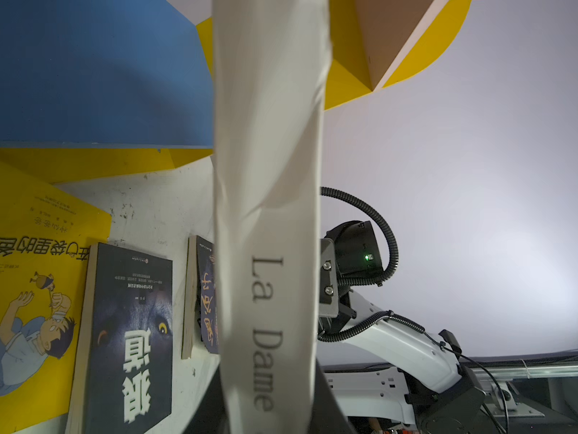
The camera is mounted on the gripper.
Compute the depth of the yellow book at <11, 281> in camera coordinates.
Answer:
20.2 cm.
Check whether the distance from the camera to the surface at <423, 331> is below 90 cm. Answer yes or no.
Answer:
Yes.
I'd like the distance from the camera to the surface at <38, 182>.
Answer:
23.6 cm.
Tell me how far into the scene the surface at <414, 412> sits, measured from the camera.
Answer:
39.3 cm.
Looking at this photo, what's the depth of the surface at <405, 103>?
Answer:
60.4 cm.
depth from camera for the surface at <187, 303>
Answer:
43.9 cm.
